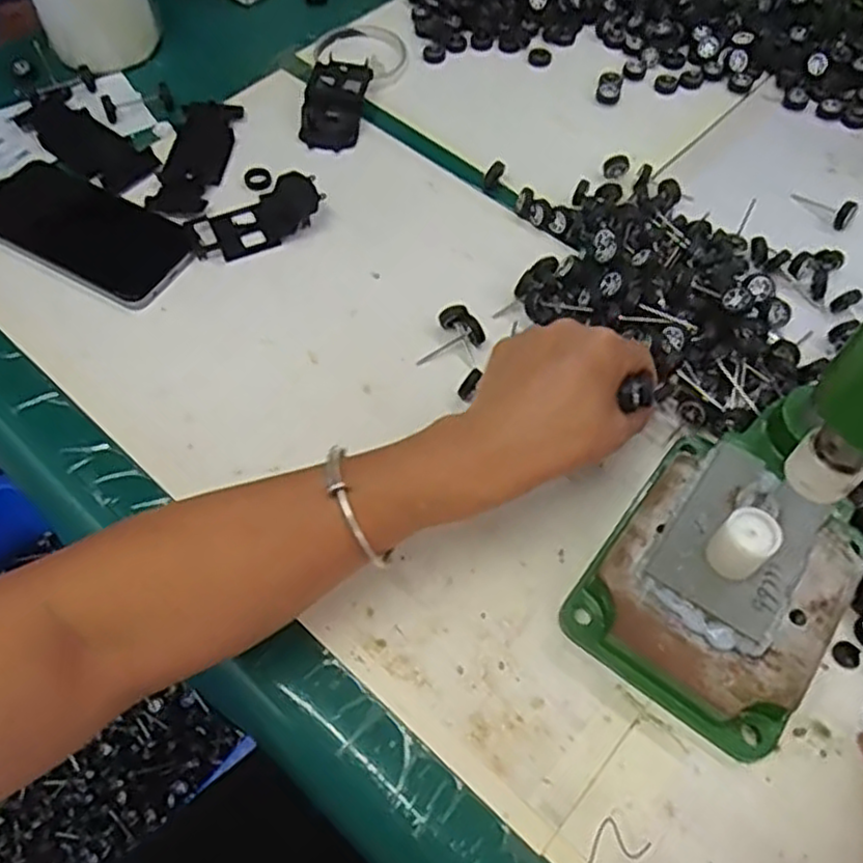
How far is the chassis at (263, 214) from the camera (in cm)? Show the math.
Endpoints: (197, 256), (323, 194)
Real size ~ 10.1 cm
Size in the image = sqrt((323 - 197)**2 + (256 - 194)**2) = 140 px
Focal length ~ 740 px
Depth = focal length * real size / size in the image = 740 * 10.1 / 140 = 53.4 cm
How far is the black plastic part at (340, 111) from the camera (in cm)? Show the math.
Endpoints: (344, 62), (323, 150)
Real size ~ 7.4 cm
Size in the image = sqrt((344 - 323)**2 + (150 - 62)**2) = 90 px
Depth = focal length * real size / size in the image = 740 * 7.4 / 90 = 60.8 cm
